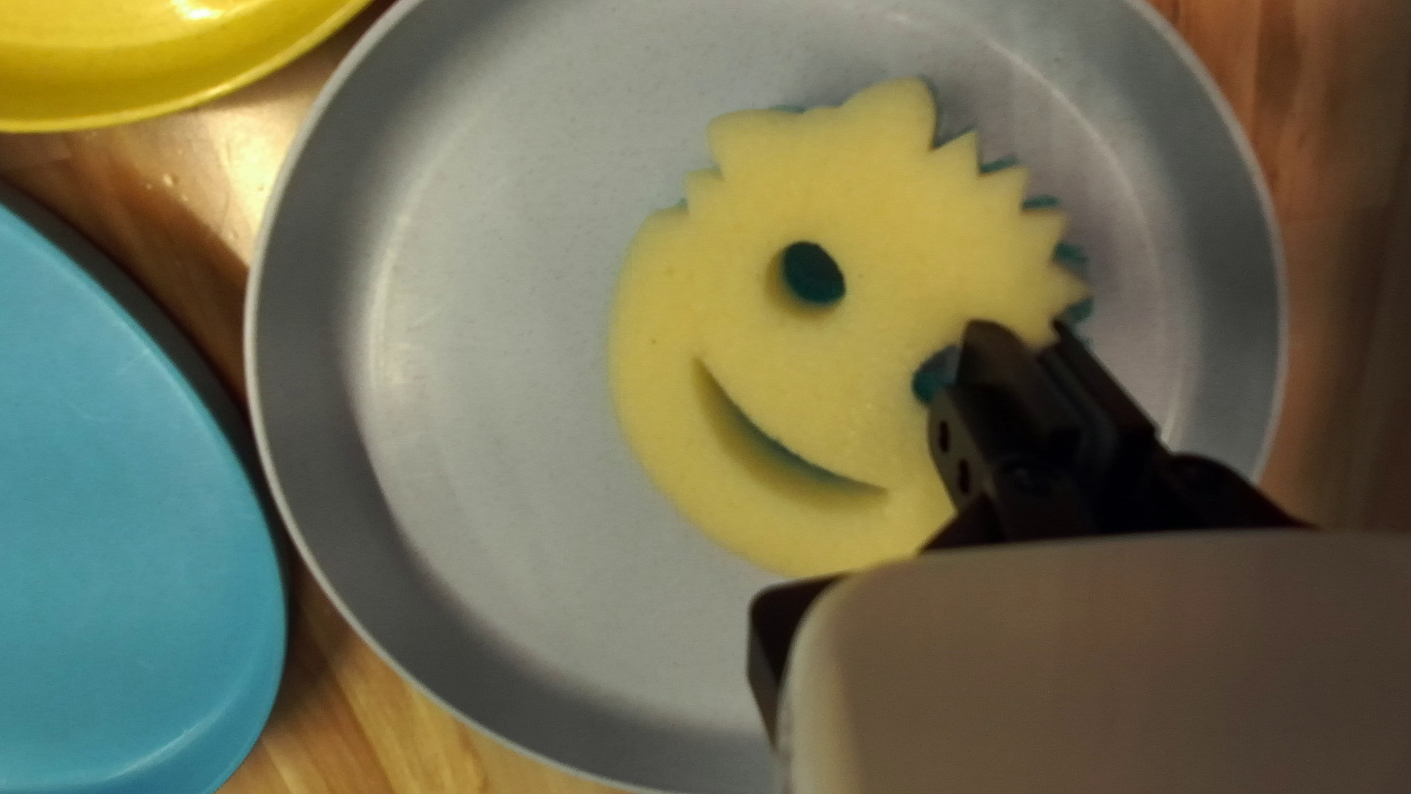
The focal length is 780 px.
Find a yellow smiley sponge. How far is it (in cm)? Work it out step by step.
Pixel: (845, 243)
Endpoints: (699, 527), (935, 146)
Apparent size = √((935 - 699)² + (527 - 146)²) = 448 px
Real size ≈ 9.2 cm
Distance = focal length · real size / apparent size = 780 · 9.2 / 448 = 16.0 cm
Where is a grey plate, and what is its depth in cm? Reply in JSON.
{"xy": [516, 569], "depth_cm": 23.3}
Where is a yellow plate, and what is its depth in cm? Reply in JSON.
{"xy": [110, 62], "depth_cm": 17.4}
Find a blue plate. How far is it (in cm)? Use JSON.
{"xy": [139, 561], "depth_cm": 23.2}
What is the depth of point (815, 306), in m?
0.161
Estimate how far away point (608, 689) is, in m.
0.250
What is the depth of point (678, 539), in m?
0.229
